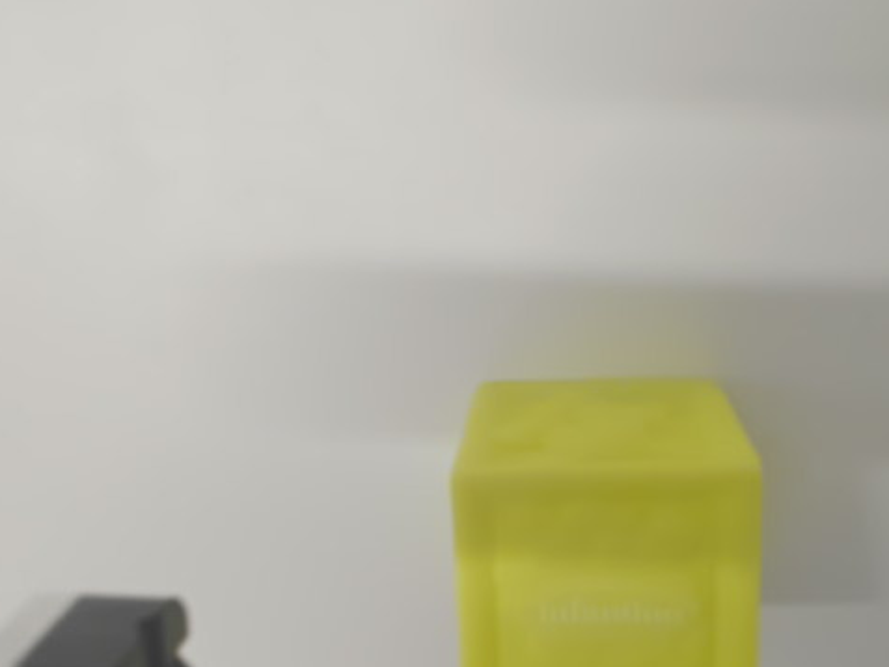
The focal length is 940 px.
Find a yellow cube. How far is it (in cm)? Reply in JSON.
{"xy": [610, 494], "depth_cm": 16.2}
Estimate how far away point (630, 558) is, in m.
0.166
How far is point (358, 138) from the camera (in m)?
0.194
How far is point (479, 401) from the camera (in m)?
0.196
